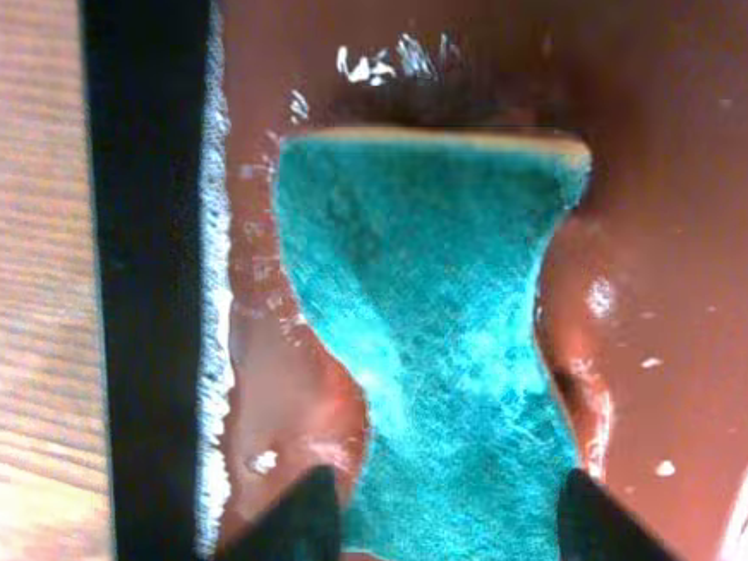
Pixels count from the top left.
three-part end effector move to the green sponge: Left 4 mm, up 6 mm, forward 31 mm.
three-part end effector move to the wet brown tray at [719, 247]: Right 68 mm, up 23 mm, forward 58 mm.
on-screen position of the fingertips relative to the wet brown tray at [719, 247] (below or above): Below.
